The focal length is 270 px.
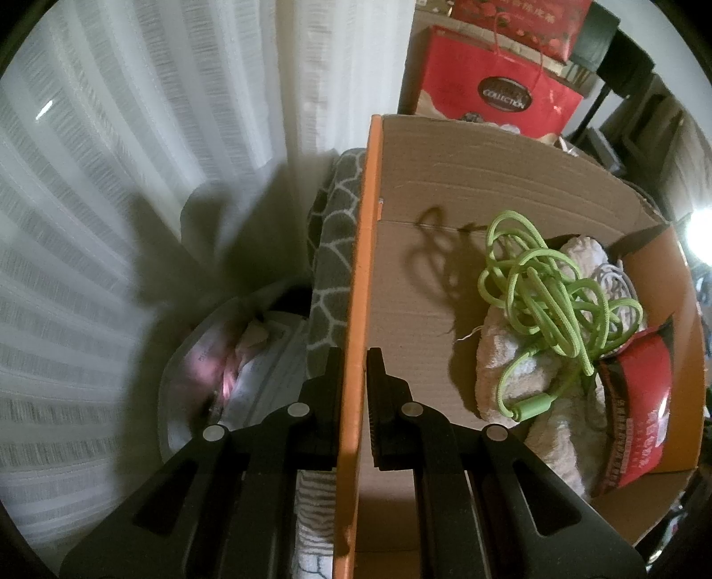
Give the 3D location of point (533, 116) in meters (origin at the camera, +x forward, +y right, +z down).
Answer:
(0.392, 0.368, -0.354)

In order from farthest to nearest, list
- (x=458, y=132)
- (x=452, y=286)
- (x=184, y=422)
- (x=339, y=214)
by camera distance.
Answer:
1. (x=184, y=422)
2. (x=339, y=214)
3. (x=452, y=286)
4. (x=458, y=132)

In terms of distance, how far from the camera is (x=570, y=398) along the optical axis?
12.4cm

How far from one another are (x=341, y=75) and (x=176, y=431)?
46.3cm

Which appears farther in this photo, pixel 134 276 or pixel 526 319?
pixel 134 276

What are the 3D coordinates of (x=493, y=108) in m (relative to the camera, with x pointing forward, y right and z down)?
(0.408, 0.276, -0.358)

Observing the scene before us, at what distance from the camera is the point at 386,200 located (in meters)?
0.185

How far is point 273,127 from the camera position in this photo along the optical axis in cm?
20.0

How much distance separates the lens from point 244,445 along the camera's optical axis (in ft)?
0.213

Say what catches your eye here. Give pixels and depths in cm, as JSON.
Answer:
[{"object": "cardboard box", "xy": [445, 187], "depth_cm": 16.9}]

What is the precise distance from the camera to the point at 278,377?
0.443 metres

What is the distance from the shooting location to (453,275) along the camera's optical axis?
187mm

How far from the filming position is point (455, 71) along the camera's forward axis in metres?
0.352

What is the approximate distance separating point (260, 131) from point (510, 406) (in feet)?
0.884

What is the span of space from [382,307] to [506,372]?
8.9 cm

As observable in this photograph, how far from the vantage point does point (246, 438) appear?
0.222ft

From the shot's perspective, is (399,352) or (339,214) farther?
(339,214)

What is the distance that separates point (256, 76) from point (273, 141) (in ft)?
0.232
